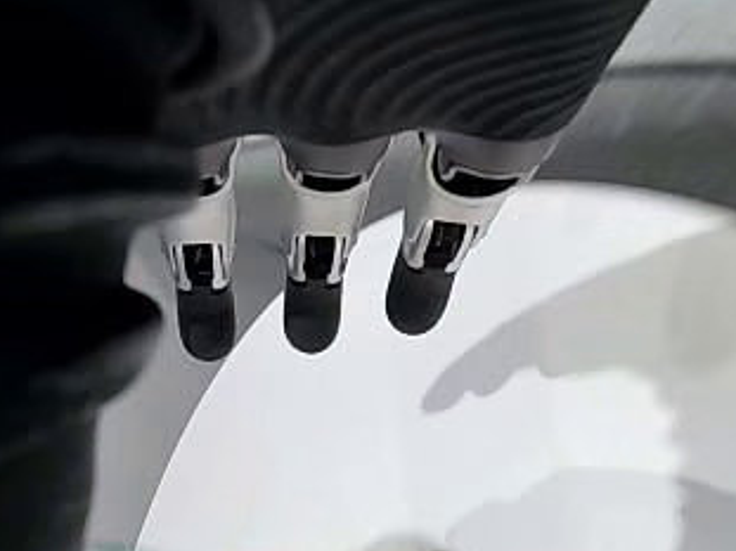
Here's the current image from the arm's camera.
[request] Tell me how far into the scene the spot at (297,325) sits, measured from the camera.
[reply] 0.184 m
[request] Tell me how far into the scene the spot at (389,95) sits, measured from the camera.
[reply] 0.083 m
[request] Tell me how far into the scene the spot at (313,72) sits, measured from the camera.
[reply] 0.076 m
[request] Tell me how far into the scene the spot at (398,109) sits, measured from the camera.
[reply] 0.086 m
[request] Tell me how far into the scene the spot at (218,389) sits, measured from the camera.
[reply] 0.370 m
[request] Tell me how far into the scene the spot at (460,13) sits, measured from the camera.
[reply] 0.072 m
